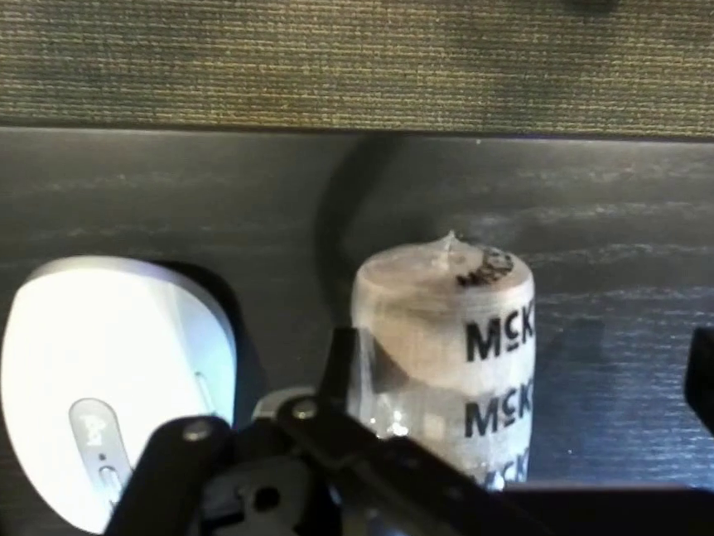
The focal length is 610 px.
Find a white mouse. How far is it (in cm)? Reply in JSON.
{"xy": [111, 372], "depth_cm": 16.4}
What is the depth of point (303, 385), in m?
0.20
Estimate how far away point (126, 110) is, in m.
0.86
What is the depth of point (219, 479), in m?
0.10
